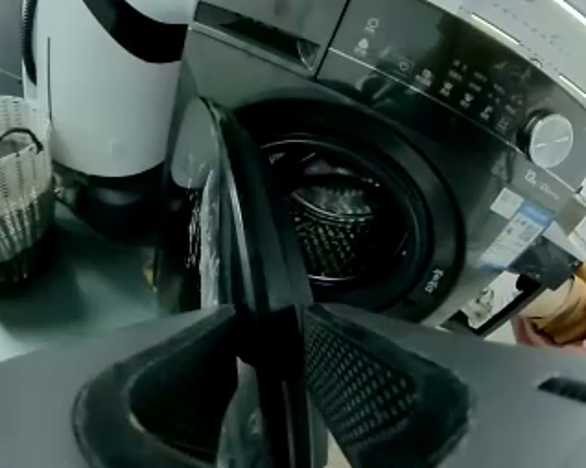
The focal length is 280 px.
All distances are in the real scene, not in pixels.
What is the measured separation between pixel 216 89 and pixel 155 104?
37.7 cm

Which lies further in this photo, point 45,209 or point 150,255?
point 150,255

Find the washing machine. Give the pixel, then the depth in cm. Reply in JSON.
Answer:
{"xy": [415, 70], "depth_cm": 26.1}

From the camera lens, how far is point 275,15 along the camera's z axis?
26.0cm

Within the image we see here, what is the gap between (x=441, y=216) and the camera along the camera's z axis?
0.362 m

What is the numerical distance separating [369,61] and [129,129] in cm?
60.6

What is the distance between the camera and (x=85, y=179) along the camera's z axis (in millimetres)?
664

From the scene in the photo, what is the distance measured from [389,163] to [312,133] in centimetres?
10.8

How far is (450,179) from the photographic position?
1.067ft

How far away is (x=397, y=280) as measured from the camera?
464 millimetres

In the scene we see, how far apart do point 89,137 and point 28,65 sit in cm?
25.3

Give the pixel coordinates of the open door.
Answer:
[236, 203]

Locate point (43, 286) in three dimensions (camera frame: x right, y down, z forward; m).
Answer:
(-0.720, 0.194, 0.653)

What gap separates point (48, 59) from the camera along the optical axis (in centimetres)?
42.2

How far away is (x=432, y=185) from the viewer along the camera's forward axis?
339 millimetres

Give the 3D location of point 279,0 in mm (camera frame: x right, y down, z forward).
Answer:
(-11, -266, 249)

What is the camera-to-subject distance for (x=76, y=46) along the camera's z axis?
1.346ft

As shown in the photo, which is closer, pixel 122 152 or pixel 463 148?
pixel 463 148

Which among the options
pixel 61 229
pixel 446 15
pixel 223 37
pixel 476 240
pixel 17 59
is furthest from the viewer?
pixel 61 229
